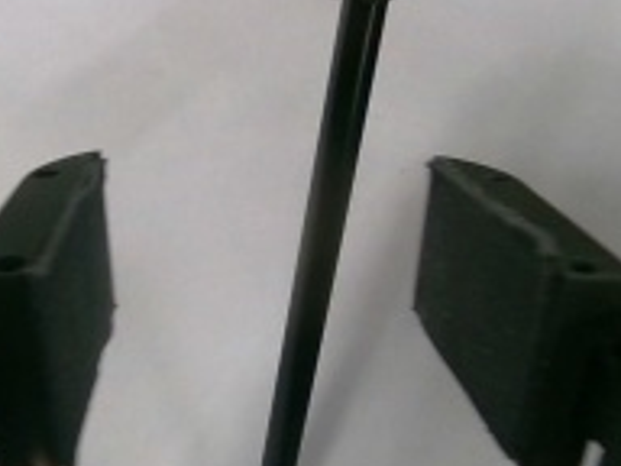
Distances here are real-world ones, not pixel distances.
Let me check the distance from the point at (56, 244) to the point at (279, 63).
The Euclidean distance from the point at (56, 244) to the point at (279, 63) measures 21.4 centimeters.
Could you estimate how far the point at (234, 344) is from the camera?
The camera is separated from the point at (234, 344) by 19.9 centimeters.
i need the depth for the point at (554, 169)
The z-distance from the camera to the point at (554, 169) is 29.6 centimeters.
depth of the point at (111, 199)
The point at (111, 199) sits 21.7 centimeters from the camera.
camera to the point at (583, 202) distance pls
The distance between the lens and the point at (583, 202) is 28.8 centimeters.
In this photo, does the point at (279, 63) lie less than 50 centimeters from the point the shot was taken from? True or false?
True.
